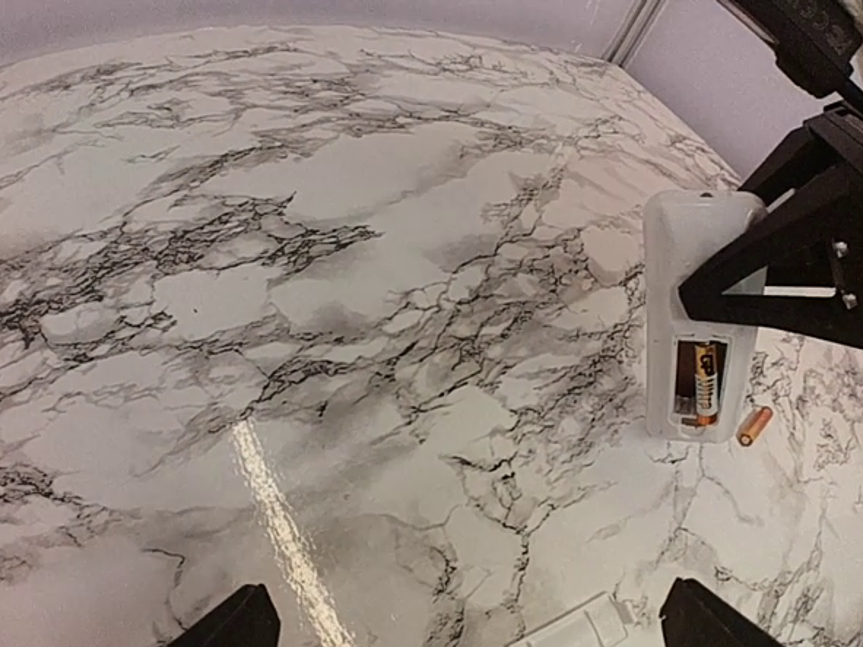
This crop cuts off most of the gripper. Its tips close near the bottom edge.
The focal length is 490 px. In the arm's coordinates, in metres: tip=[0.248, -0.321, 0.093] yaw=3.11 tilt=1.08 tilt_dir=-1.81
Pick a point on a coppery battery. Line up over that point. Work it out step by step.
Coppery battery: at (707, 358)
Spot straight below the gripper: (386, 638)
Error right in the picture ~ 0.113 m
Error up in the picture ~ 0.101 m
Picture right, in the arm's axes = (cos(yaw), sin(yaw)) = (cos(3.11), sin(3.11)) = (-1.000, 0.032)
Picture up, in the arm's axes = (-sin(yaw), cos(yaw)) = (-0.032, -1.000)
Move = error right * picture right + error up * picture up = 0.113 * (-1.000, 0.032) + 0.101 * (-0.032, -1.000) = (-0.116, -0.097) m
New position = tip + move = (0.248, -0.321) + (-0.116, -0.097) = (0.132, -0.418) m
Length of the move = sqrt((-0.116)**2 + (-0.097)**2) = 0.151 m
Lined up before the move (within 0.02 m)? 0.151 >= 0.02, so no
